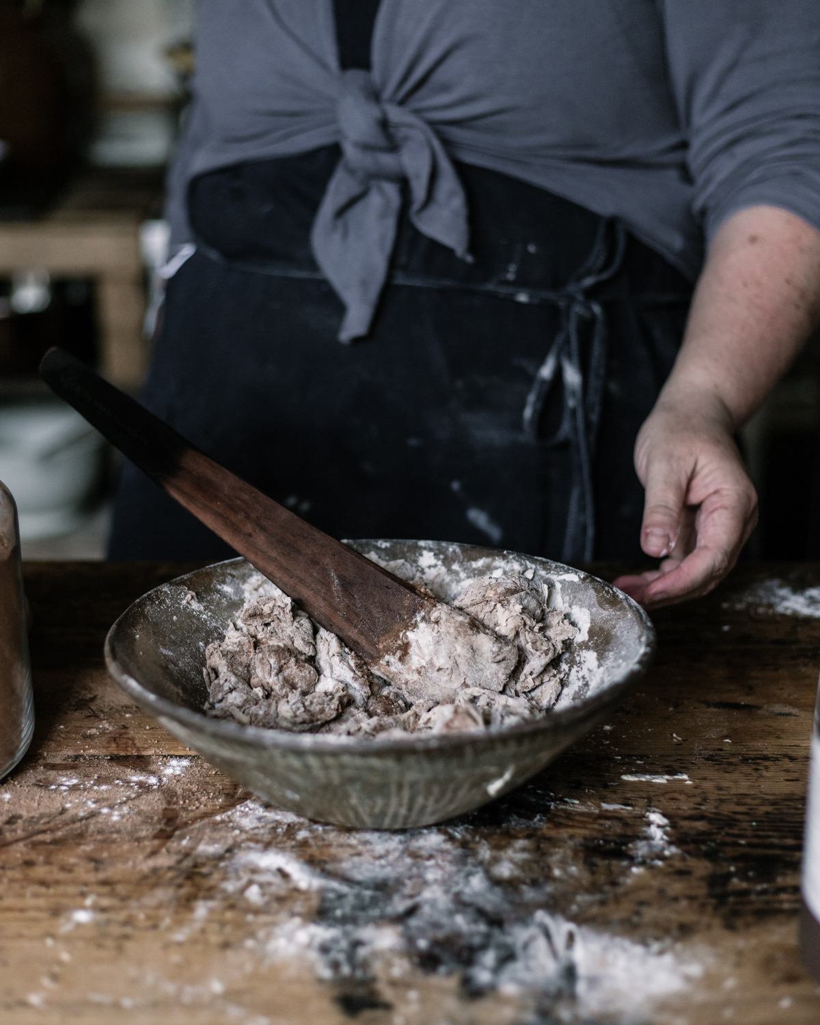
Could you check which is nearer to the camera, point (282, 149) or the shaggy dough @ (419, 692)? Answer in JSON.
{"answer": "shaggy dough @ (419, 692)"}
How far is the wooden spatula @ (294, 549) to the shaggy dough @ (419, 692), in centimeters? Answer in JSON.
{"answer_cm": 10.2}
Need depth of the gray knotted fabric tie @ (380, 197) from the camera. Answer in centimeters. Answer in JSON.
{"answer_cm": 106.3}
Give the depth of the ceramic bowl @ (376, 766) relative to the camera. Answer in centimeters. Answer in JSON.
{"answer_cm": 64.7}
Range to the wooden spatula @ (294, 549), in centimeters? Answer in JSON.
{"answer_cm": 79.1}
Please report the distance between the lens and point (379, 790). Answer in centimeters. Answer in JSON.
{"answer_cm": 66.4}
